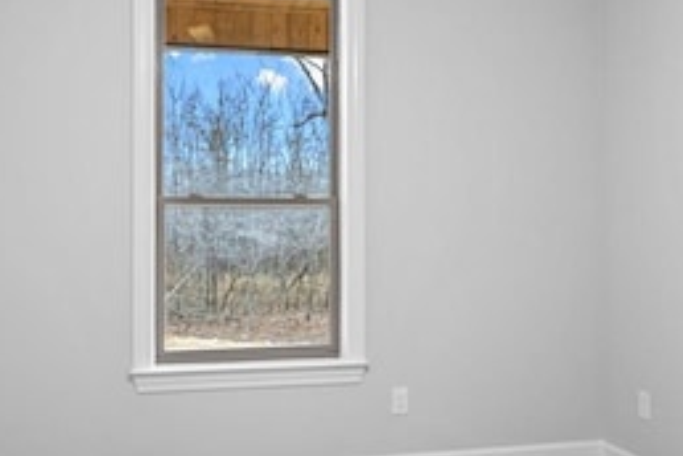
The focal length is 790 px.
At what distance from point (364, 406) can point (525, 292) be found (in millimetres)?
989

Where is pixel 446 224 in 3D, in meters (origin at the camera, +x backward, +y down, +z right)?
(-3.85, -0.02, 0.51)

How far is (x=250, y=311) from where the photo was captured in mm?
3747

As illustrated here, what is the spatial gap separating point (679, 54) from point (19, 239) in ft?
9.74

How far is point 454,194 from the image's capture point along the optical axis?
3.86 meters

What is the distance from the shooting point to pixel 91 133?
11.2 feet

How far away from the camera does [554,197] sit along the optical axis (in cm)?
400

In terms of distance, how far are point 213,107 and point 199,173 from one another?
322mm

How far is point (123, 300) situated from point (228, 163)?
0.81 m

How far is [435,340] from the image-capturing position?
12.6 ft

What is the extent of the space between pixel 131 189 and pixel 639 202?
2.36m

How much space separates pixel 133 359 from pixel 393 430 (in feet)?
4.17

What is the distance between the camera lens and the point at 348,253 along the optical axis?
12.2 feet

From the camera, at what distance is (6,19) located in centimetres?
330

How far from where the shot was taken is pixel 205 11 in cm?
368

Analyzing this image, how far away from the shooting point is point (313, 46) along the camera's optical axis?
3.81 m

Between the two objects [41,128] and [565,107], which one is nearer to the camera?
[41,128]

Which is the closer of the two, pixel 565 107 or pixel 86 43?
pixel 86 43

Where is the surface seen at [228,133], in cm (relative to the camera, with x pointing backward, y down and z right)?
(-372, -45, -54)

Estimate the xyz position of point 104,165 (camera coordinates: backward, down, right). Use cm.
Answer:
(-342, -27, -104)
